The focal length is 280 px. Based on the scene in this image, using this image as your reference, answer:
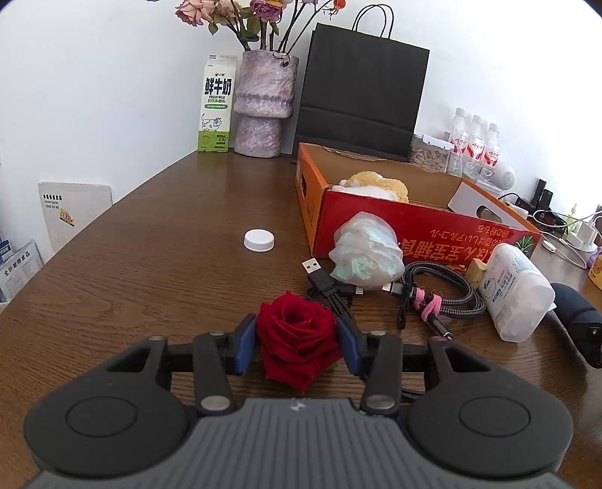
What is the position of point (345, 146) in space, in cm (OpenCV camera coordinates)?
(10.0, -22.7, 57.3)

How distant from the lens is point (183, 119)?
0.647 m

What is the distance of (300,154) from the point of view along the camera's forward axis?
39.3 cm

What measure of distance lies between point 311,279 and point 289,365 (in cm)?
9.7

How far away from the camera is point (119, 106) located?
0.616 meters

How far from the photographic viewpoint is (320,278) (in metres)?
0.218

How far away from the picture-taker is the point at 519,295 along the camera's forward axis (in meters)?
0.189

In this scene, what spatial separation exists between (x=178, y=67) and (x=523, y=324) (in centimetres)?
85.0

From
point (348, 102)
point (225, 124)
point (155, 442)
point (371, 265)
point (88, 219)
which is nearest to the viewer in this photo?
point (155, 442)

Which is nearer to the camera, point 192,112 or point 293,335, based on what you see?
point 293,335

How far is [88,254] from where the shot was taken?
222 millimetres

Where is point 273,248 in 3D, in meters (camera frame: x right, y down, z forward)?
(-0.026, -0.003, 0.280)

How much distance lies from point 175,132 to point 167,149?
56 mm

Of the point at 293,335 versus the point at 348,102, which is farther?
the point at 348,102

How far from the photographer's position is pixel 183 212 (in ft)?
1.055

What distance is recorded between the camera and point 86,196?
754 millimetres

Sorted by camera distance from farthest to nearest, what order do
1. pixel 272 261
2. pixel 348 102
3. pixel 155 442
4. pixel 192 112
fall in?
pixel 192 112 > pixel 348 102 > pixel 272 261 > pixel 155 442

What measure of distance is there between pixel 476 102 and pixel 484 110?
0.037 metres

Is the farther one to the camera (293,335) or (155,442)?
(293,335)

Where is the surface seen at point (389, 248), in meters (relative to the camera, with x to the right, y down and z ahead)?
(0.069, -0.002, 0.209)

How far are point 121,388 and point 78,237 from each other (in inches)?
10.85

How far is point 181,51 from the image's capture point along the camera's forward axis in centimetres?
54.8

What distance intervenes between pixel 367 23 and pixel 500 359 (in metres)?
0.726
